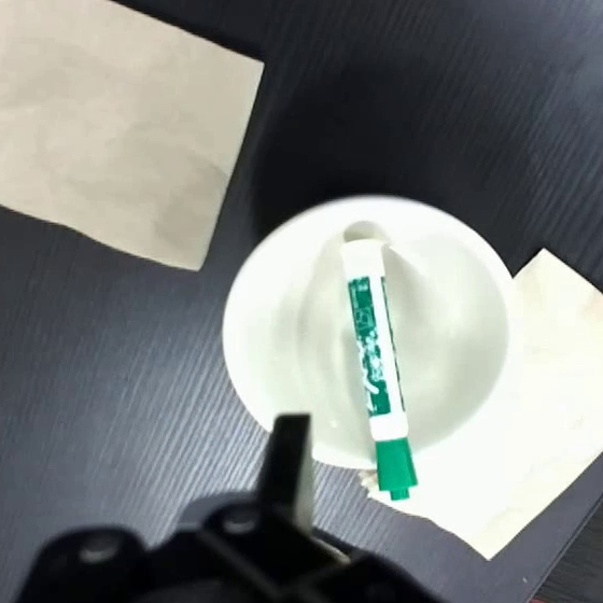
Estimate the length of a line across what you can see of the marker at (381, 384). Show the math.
True span ≈ 12.6 cm
Edges: (361, 240), (398, 500)
Apparent span = √((398 - 361)² + (500 - 240)²) = 263 px
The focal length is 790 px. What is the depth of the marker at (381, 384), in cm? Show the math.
Depth = focal length · true span / apparent span = 790 · 12.6 / 263 = 37.8 cm
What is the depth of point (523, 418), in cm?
43.4
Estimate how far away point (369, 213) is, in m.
0.341
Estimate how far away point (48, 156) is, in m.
0.359
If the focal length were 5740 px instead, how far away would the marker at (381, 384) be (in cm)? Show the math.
Depth = focal length · true span / apparent span = 5740 · 12.6 / 263 = 275.0 cm
